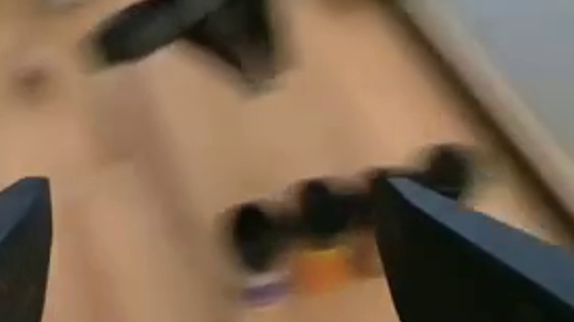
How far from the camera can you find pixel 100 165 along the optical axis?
646 mm

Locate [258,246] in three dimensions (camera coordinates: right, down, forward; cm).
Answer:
(-2.0, 5.4, 44.7)

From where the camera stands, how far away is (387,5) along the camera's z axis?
754mm

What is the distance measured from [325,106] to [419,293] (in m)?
0.54

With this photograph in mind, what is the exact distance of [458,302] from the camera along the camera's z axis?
0.09 meters

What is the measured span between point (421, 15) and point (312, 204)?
0.34 meters

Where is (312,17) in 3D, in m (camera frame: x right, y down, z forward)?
(0.024, -0.146, 0.688)

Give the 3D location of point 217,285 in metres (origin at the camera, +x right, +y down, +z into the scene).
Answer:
(-0.062, 0.107, 0.595)

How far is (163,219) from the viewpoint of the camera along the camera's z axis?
622mm

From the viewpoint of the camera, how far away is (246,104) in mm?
635

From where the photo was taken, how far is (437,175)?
1.594ft

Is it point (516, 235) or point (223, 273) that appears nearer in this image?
point (516, 235)

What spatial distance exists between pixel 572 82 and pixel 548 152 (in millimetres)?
1149

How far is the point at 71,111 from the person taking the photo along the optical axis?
2.217 ft

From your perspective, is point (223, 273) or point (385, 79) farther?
point (385, 79)

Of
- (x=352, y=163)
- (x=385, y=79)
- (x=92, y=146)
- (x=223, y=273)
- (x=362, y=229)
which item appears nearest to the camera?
(x=362, y=229)

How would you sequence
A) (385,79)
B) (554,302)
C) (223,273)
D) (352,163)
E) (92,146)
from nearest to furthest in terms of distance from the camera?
(554,302)
(223,273)
(352,163)
(92,146)
(385,79)

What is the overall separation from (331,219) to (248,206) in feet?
0.18

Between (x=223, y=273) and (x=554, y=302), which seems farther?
(x=223, y=273)

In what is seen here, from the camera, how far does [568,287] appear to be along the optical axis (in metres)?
0.08

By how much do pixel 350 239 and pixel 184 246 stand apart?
19.1 centimetres

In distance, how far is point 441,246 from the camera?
0.302 ft

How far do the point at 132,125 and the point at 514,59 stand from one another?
1.29 meters
